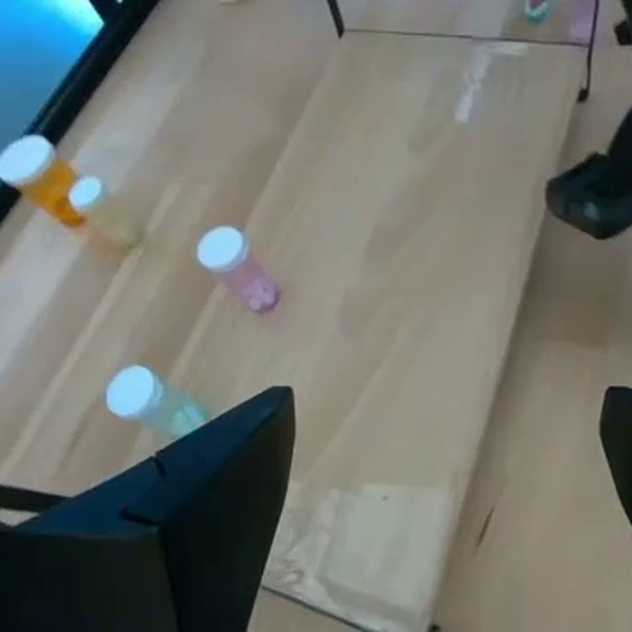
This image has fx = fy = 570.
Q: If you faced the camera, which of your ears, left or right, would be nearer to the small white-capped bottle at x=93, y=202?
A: Right.
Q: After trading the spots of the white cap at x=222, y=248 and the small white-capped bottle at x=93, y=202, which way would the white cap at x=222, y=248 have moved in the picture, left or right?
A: Left.
